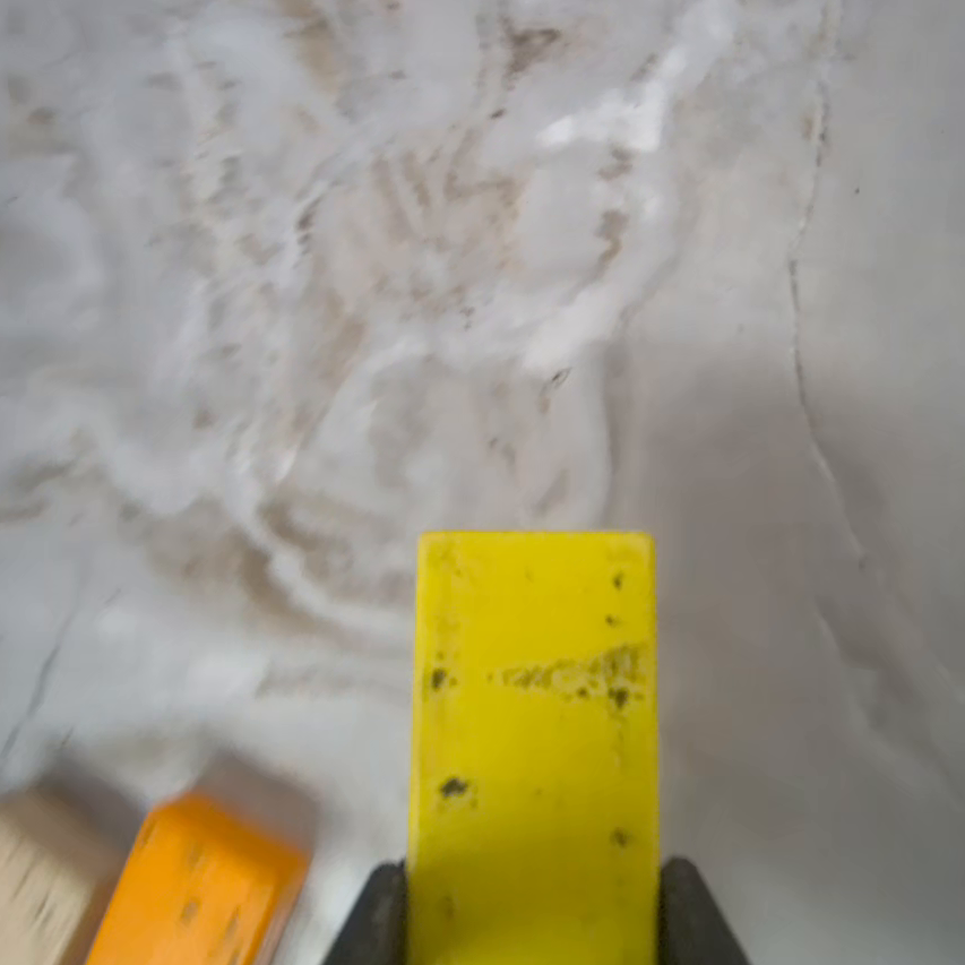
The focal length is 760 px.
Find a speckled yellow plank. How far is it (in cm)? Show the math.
Position in the image: (532, 804)
Opposite edges: (410, 843), (656, 845)
Apparent size = √((656 − 410)² + (845 − 843)²) = 246 px
Actual size ≈ 2.7 cm
Distance from the camera = focal length × actual size / apparent size = 760 × 2.7 / 246 = 8.3 cm
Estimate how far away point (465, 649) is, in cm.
8.7
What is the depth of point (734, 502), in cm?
14.3
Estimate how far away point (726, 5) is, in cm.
16.0
